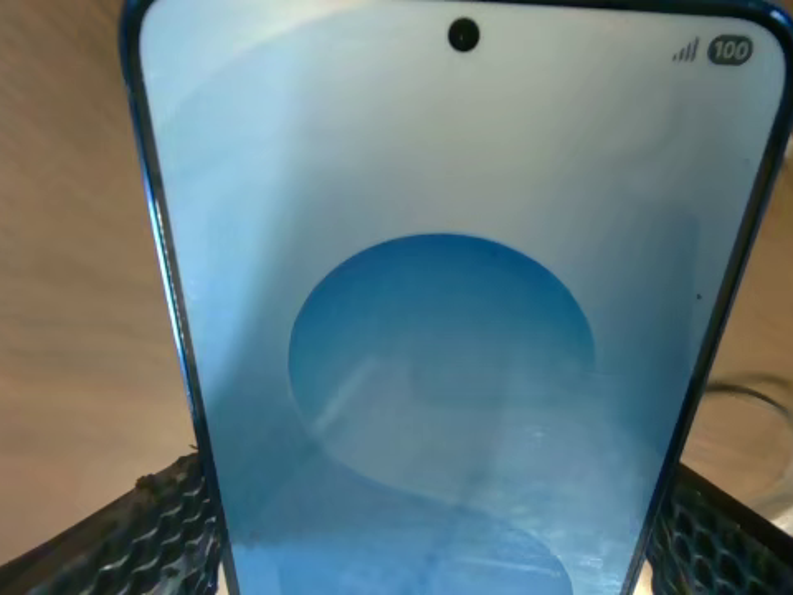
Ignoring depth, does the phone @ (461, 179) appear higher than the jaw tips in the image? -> yes
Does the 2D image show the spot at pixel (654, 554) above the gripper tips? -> no
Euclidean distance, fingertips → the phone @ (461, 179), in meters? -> about 0.06 m
